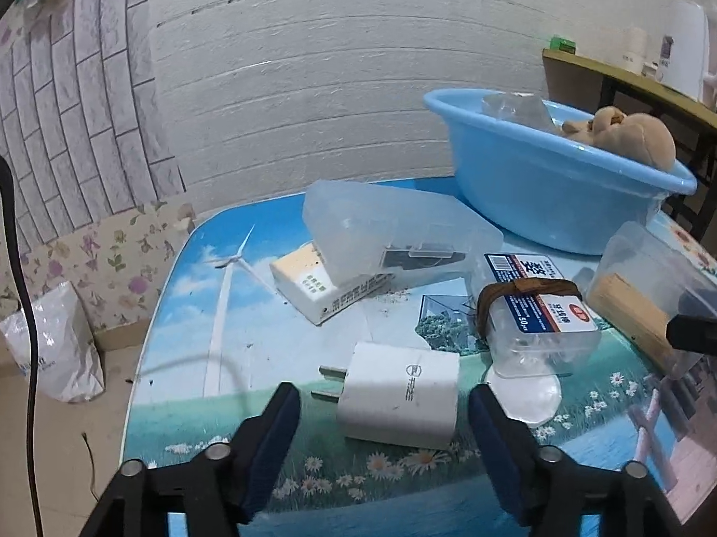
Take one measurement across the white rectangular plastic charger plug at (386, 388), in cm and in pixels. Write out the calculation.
Real size ≈ 3.9 cm
Endpoints: (380, 441), (391, 346)
Size in pixels = √((391 − 380)² + (441 − 346)²) = 96 px
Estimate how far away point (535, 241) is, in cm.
22.2
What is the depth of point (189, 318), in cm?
18.3
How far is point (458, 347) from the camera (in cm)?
16.3
